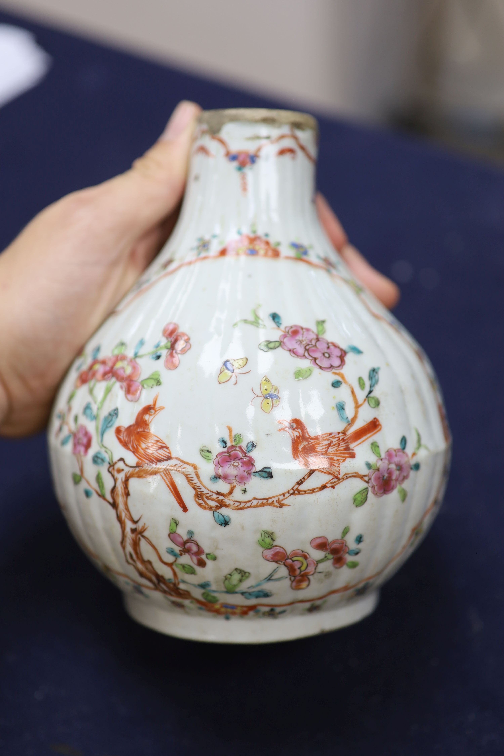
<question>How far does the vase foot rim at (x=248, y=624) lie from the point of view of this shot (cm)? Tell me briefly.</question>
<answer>Maybe 40.4 cm.</answer>
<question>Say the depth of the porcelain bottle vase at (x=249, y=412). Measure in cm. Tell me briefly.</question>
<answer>37.4 cm.</answer>
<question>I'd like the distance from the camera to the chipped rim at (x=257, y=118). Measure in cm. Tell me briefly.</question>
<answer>Somewhere near 41.6 cm.</answer>
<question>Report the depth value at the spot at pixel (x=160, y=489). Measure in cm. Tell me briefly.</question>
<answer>The camera is 37.9 cm from the spot at pixel (x=160, y=489).</answer>
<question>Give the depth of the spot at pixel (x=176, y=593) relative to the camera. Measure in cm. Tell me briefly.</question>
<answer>The camera is 39.4 cm from the spot at pixel (x=176, y=593).</answer>
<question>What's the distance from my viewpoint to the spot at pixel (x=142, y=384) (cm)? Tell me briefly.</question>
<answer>Depth: 38.8 cm.</answer>
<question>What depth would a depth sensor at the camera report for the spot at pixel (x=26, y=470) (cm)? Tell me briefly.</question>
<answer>It's 52.7 cm away.</answer>
